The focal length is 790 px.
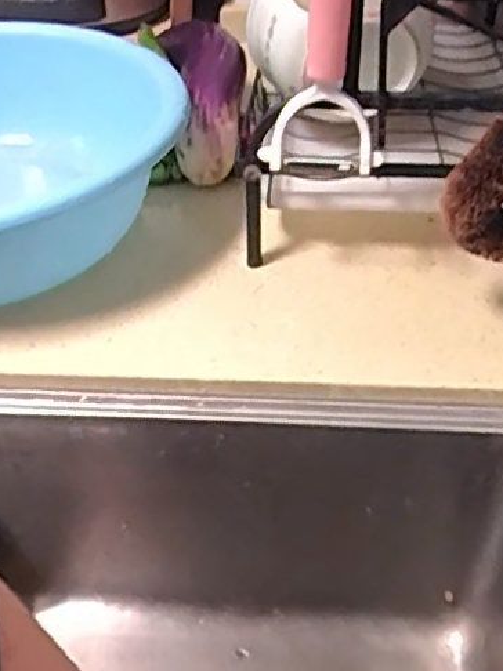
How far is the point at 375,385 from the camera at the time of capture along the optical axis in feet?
1.621

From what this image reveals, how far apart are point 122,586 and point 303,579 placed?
0.135 metres

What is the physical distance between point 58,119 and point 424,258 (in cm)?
33.7

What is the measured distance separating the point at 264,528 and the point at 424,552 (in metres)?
0.113

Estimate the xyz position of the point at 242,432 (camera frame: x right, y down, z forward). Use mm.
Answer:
(-6, 61, 508)

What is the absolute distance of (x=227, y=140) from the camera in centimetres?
64.8

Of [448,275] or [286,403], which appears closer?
[286,403]

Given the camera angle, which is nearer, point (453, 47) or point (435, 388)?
point (435, 388)

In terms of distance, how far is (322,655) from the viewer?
1.940 feet

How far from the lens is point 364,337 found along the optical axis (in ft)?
1.730

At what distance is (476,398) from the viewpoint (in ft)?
1.628

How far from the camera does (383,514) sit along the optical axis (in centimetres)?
54.9

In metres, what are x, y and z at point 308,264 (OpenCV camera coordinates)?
(0.043, -0.054, 0.594)

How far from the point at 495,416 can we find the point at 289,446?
12.9 centimetres

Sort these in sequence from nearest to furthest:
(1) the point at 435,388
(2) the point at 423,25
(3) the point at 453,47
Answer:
(1) the point at 435,388
(2) the point at 423,25
(3) the point at 453,47

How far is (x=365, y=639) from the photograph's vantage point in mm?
598

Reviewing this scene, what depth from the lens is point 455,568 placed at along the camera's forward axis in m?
0.578

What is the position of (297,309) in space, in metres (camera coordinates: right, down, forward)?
(0.032, -0.018, 0.551)

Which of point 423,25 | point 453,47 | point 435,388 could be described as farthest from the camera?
point 453,47

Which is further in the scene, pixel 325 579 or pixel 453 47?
pixel 453 47

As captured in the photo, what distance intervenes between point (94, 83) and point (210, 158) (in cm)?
11.8

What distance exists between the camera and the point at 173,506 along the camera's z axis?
0.560 m

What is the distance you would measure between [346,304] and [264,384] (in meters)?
0.102
